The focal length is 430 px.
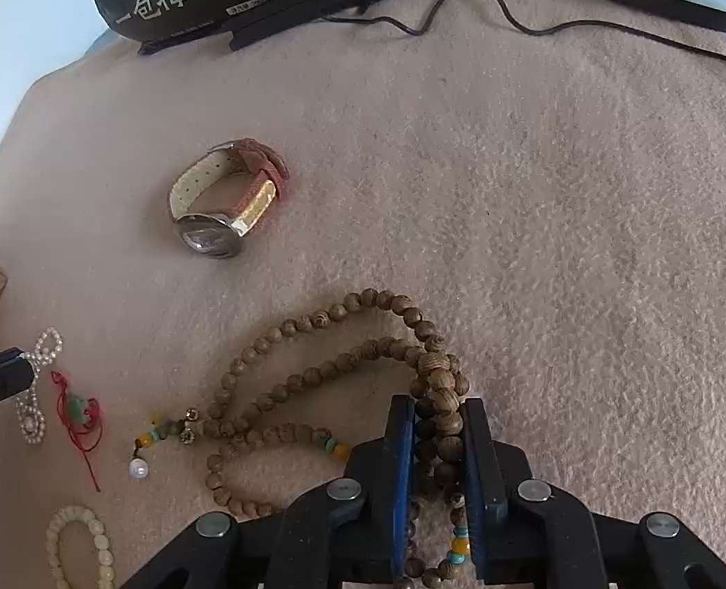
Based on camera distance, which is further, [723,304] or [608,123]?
[608,123]

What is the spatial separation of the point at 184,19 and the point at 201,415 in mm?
343

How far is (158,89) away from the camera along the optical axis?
11.66 inches

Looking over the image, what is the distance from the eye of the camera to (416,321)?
136 mm

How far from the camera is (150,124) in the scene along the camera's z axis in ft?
0.891

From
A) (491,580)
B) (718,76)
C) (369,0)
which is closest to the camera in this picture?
(491,580)

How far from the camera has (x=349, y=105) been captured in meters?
0.206

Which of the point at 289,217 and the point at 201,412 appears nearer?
the point at 201,412

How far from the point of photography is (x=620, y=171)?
14.4cm

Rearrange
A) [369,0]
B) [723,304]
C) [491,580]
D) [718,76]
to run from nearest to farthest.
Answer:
[491,580]
[723,304]
[718,76]
[369,0]

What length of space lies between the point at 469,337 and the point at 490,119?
104 millimetres

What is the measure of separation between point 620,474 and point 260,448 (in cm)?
12.1

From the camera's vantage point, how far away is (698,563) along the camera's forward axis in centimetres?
4.2

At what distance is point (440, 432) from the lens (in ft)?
0.354

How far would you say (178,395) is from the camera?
163mm

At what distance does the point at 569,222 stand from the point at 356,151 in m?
0.101

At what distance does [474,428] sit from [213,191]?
0.177 m

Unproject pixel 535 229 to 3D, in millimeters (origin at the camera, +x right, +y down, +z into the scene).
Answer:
(63, -24, 145)

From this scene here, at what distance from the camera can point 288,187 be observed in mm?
192

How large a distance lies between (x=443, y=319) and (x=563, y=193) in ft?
0.228

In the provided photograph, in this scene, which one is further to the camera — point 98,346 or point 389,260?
point 98,346

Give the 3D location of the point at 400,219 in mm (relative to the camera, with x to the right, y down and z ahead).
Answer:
(15, -29, 164)

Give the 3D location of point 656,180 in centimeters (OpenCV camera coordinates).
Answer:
(11.7, -4.8, 13.7)
